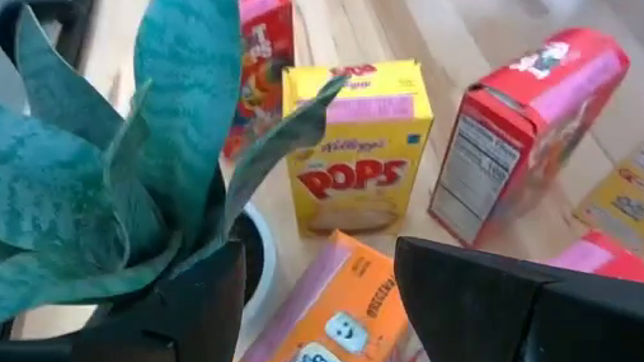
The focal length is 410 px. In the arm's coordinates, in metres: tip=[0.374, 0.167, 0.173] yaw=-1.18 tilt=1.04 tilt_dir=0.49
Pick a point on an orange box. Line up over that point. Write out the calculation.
Orange box: at (328, 334)
Going straight down, the gripper lands at: (334, 331)
Gap right in the picture ≈ -0.003 m
Gap up in the picture ≈ -0.001 m
Picture right, in the arm's axes = (cos(yaw), sin(yaw)) = (cos(-1.18), sin(-1.18)) = (0.381, -0.925)
Picture up, in the arm's axes = (-sin(yaw), cos(yaw)) = (0.925, 0.381)
Move = gap right × picture right + gap up × picture up = -0.003 × (0.381, -0.925) + (-0.001) × (0.925, 0.381) = (-0.002, 0.002) m
Goal = tip + move = (0.374, 0.167) + (-0.002, 0.002) = (0.372, 0.169) m
Length of the move = √((-0.002)² + 0.002²) = 0.003 m
Lined up to begin with (within 0.02 m)? 0.003 < 0.02, so yes
